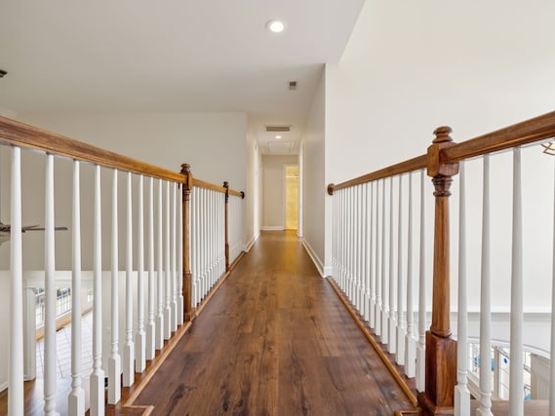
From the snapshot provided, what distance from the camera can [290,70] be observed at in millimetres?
3439

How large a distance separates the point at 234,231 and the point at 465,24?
3.57m

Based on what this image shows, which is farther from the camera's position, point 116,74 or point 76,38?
point 116,74

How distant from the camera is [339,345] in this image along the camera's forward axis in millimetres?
1503

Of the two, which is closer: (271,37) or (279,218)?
(271,37)

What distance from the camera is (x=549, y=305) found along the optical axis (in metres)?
3.33

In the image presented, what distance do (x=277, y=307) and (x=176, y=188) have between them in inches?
41.3

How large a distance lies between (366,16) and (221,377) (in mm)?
3604

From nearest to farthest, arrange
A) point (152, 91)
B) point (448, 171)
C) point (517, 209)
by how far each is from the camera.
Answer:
point (517, 209) → point (448, 171) → point (152, 91)

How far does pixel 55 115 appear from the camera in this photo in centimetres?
495

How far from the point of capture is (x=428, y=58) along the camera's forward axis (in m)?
3.31

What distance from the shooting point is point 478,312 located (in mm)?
3072

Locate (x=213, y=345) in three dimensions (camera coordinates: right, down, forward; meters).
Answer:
(-0.32, 0.68, 1.50)

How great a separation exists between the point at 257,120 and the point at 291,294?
3.80 metres

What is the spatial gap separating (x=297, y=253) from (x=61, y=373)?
3857 millimetres

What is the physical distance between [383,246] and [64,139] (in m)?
1.36

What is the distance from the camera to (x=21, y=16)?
98.2 inches

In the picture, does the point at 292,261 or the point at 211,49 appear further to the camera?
the point at 292,261

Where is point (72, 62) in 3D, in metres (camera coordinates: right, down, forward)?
(-2.24, -1.59, 3.30)

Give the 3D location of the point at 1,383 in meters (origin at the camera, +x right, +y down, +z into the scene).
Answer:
(-4.18, 2.66, 4.55)

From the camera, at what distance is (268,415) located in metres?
0.99

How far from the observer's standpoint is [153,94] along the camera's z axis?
13.9 ft

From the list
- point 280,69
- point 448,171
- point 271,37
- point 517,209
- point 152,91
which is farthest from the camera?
point 152,91
